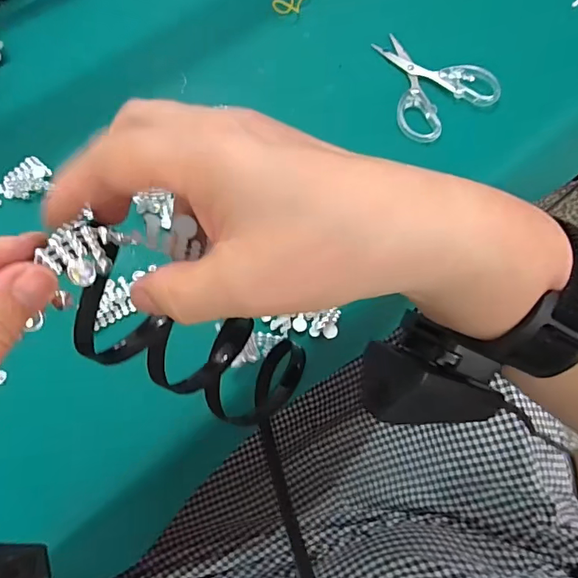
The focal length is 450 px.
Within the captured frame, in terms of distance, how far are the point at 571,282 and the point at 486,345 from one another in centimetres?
3.6

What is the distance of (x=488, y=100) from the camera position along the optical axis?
1.242 feet

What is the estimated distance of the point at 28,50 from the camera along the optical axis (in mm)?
416

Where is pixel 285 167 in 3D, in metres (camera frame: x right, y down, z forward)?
(-0.001, -0.035, 0.128)

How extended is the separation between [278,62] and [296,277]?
35.7cm

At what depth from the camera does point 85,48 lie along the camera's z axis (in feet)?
1.39

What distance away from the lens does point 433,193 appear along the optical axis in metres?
0.14

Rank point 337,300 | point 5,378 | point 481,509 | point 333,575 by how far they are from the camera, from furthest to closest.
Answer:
1. point 481,509
2. point 333,575
3. point 5,378
4. point 337,300

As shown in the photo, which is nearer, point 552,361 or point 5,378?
point 552,361

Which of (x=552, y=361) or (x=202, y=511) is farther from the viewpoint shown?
(x=202, y=511)

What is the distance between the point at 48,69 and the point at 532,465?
1.840 ft

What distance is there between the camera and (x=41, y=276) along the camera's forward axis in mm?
149

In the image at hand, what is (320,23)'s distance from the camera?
1.385 ft

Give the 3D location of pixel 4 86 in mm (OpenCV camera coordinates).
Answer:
(-262, -187, 407)

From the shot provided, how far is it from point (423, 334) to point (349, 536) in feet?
0.94

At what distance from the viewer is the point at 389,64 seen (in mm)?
404

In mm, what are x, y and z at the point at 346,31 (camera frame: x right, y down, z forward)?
(53, -240, 418)

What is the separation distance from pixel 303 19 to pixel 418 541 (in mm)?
471

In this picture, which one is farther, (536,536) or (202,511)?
(202,511)

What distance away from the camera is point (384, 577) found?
34.2cm

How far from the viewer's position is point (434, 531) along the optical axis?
0.39 metres

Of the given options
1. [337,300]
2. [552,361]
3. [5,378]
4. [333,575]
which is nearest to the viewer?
[337,300]

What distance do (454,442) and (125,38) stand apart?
492 mm
